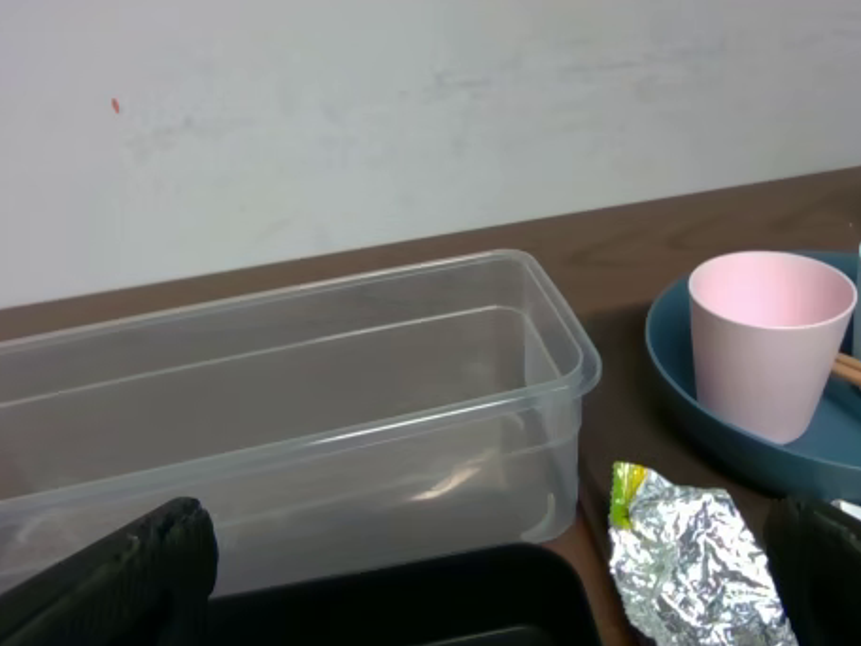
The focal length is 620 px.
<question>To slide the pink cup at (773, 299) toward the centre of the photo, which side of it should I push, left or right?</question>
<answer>right</answer>
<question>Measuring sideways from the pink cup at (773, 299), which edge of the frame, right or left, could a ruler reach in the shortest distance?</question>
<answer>right</answer>
